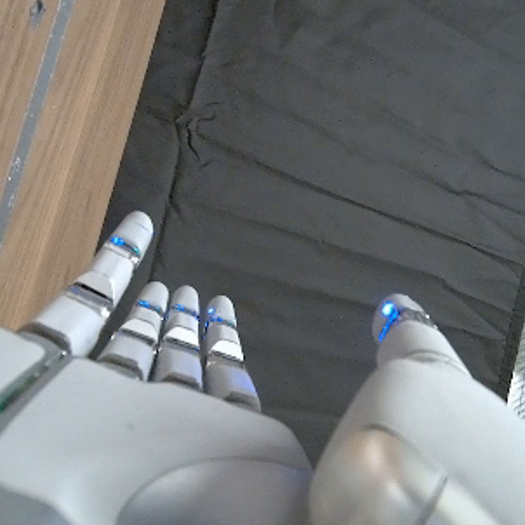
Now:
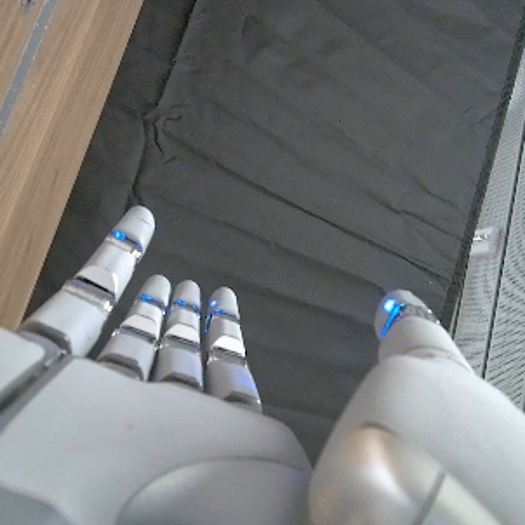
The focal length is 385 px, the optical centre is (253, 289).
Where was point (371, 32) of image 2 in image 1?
out of view
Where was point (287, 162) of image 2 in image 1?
[331, 151]
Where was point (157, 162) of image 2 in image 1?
[193, 167]
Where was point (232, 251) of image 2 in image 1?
[277, 254]
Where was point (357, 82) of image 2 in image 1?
[404, 53]
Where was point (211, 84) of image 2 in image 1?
[244, 75]
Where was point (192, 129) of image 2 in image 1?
[227, 127]
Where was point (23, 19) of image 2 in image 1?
[35, 32]
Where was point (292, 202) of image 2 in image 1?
[339, 195]
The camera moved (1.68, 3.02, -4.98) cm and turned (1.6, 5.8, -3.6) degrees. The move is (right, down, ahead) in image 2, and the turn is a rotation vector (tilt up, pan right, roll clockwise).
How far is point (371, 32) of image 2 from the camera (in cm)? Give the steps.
Same point in image 1: out of view, so can't triangulate
Depth ~ 85.3 cm
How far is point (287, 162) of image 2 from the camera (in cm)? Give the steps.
Same point in image 1: (331, 151)
Lens distortion: small, but non-square pixels can throw off triangulation
Depth ~ 79.2 cm
